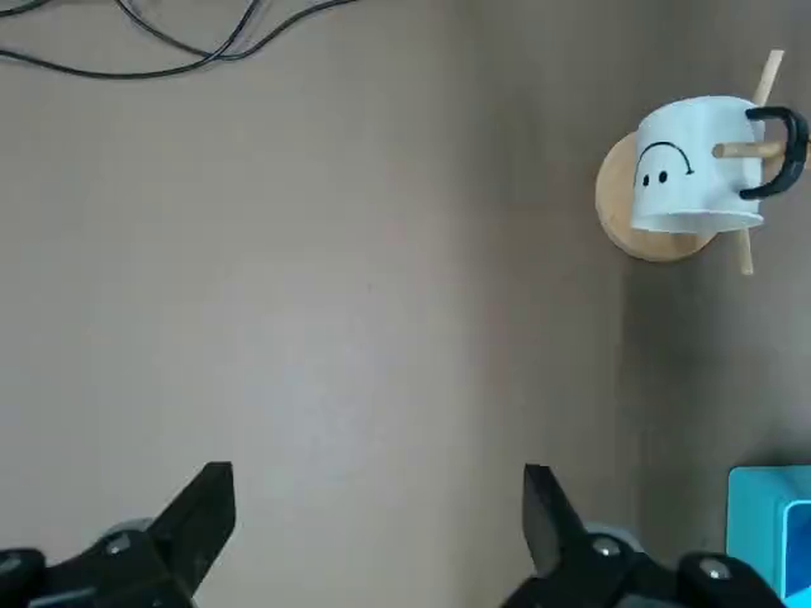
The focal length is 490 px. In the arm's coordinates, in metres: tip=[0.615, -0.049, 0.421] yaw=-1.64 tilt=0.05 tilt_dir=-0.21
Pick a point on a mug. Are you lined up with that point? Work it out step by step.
Mug: pixel (688, 190)
Going straight down, the gripper lands at: (404, 328)
Offset right in the image ≈ 0.214 m
Offset up in the image ≈ 0.123 m
Image right, in the arm's axes = (cos(yaw), sin(yaw)) = (cos(-1.64), sin(-1.64)) = (-0.069, -0.998)
Image up, in the arm's axes = (-sin(yaw), cos(yaw)) = (0.998, -0.069)
Move = offset right × image right + offset up × image up = 0.214 × (-0.069, -0.998) + 0.123 × (0.998, -0.069) = (0.108, -0.222) m
New position = tip + move = (0.615, -0.049) + (0.108, -0.222) = (0.723, -0.271) m
Length of the move = √(0.108² + (-0.222)²) = 0.247 m
Lined up (within 0.02 m)? 0.247 ≥ 0.02, so no
